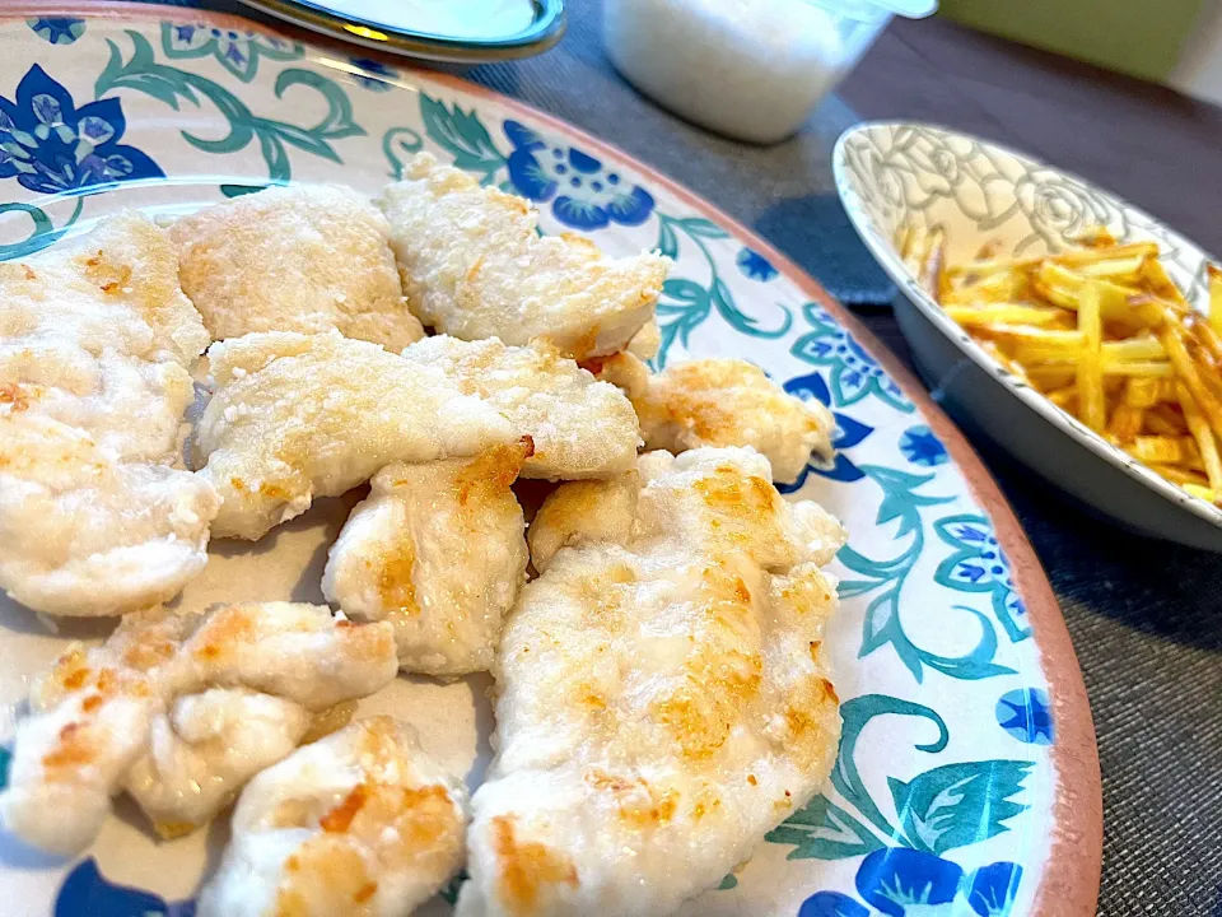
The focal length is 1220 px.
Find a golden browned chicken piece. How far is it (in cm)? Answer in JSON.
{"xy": [325, 423], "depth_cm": 26.2}
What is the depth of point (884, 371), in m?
0.382
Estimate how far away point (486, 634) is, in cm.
26.4
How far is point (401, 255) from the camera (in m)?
0.318
